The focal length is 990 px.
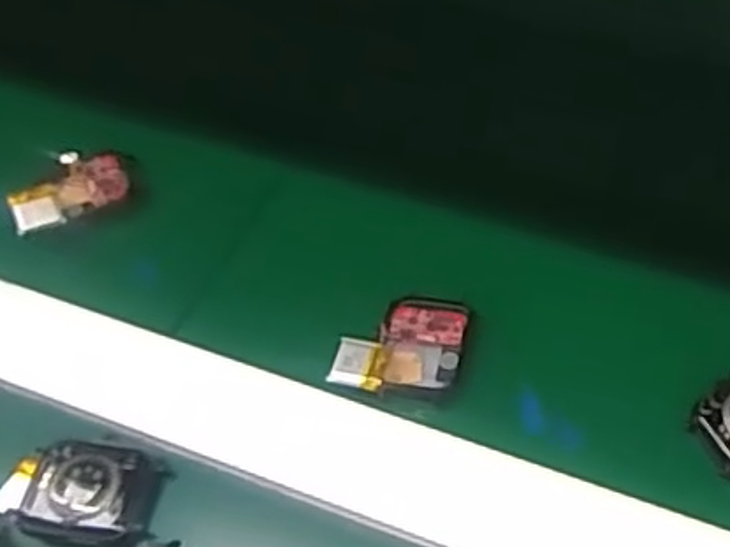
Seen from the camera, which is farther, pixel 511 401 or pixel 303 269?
pixel 303 269

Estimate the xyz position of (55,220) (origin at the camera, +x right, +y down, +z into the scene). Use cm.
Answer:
(-13.2, -2.5, 47.3)

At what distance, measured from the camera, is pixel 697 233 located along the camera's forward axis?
0.707 m

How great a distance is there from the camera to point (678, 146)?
0.695m

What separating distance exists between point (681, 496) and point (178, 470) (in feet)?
0.640

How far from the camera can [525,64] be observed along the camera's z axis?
0.665m

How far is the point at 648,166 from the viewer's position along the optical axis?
698 millimetres

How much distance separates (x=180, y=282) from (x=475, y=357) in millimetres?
144

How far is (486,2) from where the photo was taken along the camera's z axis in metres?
0.644

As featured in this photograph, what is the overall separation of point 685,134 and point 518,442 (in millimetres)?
388

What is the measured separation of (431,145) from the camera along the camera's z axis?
2.150ft

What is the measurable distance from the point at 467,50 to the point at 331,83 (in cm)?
10.1

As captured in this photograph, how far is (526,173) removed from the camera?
684 millimetres

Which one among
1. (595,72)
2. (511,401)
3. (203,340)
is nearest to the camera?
(511,401)

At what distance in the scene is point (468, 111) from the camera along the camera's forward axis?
2.166ft

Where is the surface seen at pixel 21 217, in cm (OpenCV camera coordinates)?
(-14.3, -2.6, 46.5)

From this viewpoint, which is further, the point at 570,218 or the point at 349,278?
the point at 570,218

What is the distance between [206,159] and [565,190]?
0.294 meters

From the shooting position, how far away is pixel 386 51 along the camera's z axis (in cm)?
62.3

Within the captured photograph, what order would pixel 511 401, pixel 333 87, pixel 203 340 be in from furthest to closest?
pixel 333 87 → pixel 203 340 → pixel 511 401

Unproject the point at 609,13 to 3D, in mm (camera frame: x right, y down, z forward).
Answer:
(171, -184, 669)

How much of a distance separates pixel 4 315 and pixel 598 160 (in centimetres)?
40.5

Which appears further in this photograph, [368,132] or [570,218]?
[570,218]
